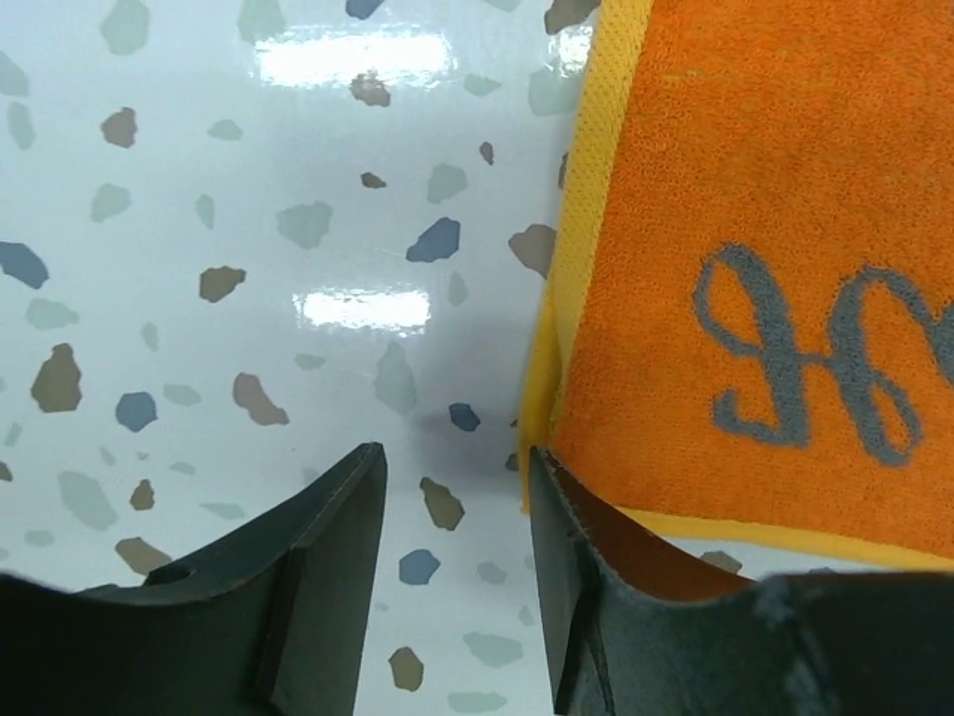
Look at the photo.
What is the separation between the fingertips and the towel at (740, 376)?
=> 75 mm
